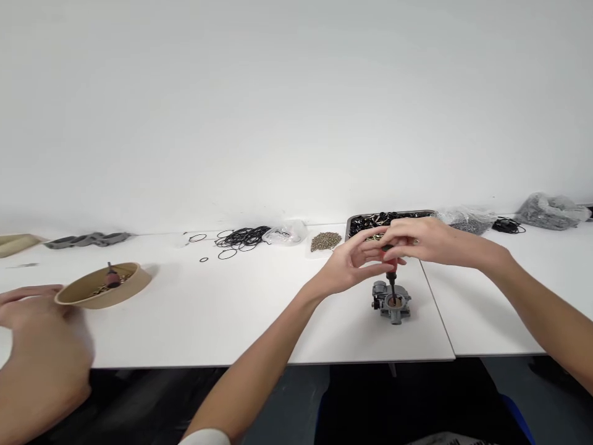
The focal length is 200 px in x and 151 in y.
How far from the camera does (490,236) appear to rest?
44.1 centimetres

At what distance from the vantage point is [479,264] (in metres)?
0.157

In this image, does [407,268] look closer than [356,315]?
No

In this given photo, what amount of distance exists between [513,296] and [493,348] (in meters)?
0.191

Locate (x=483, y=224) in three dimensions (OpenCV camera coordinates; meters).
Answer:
(0.521, 0.010, 0.428)

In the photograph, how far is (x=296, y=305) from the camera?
0.885ft

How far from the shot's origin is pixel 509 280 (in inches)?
5.84

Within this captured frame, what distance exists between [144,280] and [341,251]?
66.6 cm

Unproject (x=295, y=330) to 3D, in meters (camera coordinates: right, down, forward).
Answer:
(0.001, 0.184, 0.270)

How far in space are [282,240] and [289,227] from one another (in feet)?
0.223

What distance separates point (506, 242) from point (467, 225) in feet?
0.439

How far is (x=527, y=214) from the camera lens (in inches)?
16.75

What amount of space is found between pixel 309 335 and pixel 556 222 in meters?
0.758

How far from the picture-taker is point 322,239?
25.65 inches

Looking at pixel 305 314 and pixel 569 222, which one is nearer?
pixel 305 314

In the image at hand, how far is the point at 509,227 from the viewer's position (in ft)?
1.419

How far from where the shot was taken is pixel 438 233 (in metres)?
0.174

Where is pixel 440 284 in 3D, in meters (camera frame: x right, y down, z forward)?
(0.314, 0.188, 0.366)

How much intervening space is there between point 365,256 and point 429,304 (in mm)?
235

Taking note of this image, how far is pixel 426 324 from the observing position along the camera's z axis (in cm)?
31.4
